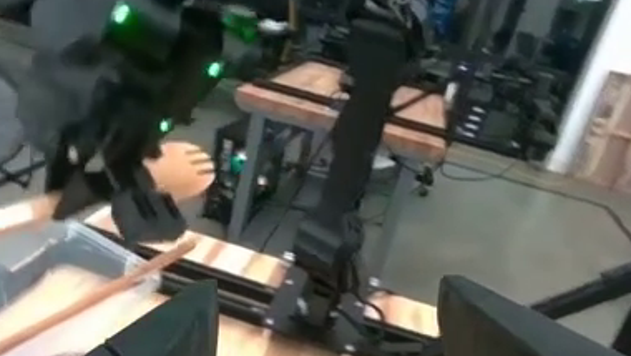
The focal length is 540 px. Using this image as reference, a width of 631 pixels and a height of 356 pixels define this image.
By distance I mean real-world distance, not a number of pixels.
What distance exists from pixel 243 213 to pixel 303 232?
1.593 meters

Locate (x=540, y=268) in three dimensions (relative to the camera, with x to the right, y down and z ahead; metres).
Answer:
(1.317, 0.535, 3.194)

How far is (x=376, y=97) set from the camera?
581 mm

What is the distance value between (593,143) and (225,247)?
4.824 m

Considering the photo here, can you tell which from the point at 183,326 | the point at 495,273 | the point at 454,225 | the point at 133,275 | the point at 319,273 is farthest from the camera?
the point at 454,225

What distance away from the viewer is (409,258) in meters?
2.934

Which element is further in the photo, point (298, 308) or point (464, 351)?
point (298, 308)

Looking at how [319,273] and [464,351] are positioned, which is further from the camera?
[319,273]

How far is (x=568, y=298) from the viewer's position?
621 mm

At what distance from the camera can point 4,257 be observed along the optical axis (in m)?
0.563

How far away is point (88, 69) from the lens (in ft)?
1.218

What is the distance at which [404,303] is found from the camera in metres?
0.843

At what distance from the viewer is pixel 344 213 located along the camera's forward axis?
25.43 inches

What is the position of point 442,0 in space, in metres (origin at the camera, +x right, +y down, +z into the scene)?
(0.779, -1.088, 3.432)

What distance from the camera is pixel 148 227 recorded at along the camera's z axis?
16.89 inches

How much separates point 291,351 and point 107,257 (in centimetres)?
27.0

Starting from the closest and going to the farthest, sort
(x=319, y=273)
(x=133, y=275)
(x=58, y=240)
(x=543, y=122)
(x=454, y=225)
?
(x=133, y=275)
(x=58, y=240)
(x=319, y=273)
(x=543, y=122)
(x=454, y=225)

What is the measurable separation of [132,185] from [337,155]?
0.856ft

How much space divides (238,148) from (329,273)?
207.5cm

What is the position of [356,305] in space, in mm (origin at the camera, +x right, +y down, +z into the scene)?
(54, 170, 715)

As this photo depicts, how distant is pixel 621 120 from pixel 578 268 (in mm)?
2081

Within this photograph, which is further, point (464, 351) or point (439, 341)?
point (439, 341)

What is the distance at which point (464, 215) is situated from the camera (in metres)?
3.739
